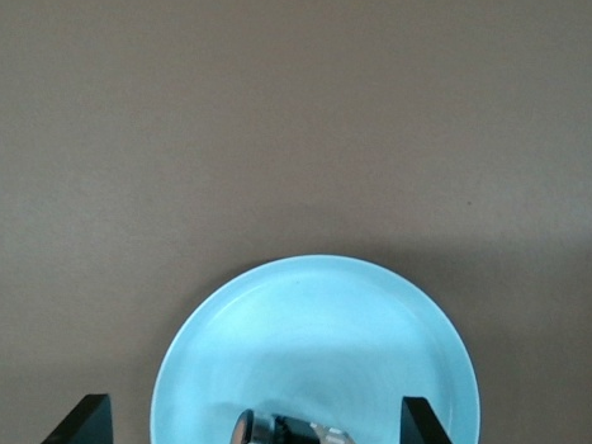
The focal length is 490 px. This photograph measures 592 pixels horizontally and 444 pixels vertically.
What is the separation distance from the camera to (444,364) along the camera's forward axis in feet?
0.94

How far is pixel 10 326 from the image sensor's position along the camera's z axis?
10.83 inches

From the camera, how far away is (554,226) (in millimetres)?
310

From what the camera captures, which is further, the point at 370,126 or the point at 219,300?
the point at 370,126

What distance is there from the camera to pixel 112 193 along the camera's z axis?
0.28 m

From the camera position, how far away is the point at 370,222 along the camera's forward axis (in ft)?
0.98

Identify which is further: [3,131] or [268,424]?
[3,131]

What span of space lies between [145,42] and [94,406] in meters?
0.22

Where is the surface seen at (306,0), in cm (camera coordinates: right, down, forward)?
(0.6, -13.4, 30.1)

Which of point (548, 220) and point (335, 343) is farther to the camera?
point (548, 220)

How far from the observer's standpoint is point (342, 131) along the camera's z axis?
0.982ft

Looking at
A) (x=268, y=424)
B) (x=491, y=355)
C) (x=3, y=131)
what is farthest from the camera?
(x=491, y=355)

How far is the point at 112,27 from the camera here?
0.947 feet

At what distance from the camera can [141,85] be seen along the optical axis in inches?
11.37

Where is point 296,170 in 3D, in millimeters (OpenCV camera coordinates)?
(0, -30, 296)

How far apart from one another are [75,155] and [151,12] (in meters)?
0.10

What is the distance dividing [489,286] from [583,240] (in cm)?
6.8

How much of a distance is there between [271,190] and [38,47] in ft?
0.52

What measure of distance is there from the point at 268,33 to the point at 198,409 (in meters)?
0.23

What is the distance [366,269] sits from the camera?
11.00 inches

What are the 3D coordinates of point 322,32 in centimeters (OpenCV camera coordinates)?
(1.6, -11.5, 30.1)

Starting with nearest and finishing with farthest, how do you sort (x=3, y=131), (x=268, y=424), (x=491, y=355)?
(x=268, y=424), (x=3, y=131), (x=491, y=355)

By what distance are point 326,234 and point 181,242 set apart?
0.281ft
